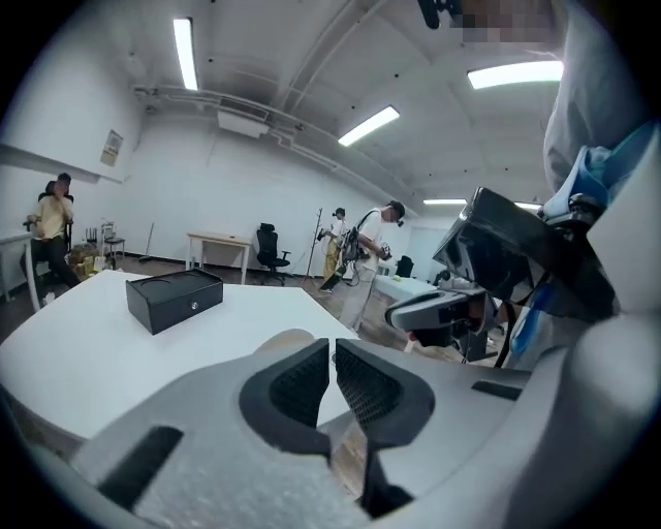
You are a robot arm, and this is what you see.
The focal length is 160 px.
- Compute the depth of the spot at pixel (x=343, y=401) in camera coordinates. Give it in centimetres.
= 21.8
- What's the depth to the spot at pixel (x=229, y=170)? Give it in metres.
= 2.560
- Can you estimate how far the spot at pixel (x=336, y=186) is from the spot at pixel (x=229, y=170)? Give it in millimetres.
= 2493
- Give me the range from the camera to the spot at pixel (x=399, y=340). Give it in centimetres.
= 189.7
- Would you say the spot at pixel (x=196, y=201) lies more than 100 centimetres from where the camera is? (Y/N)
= Y
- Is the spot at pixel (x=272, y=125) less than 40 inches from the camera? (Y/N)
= N
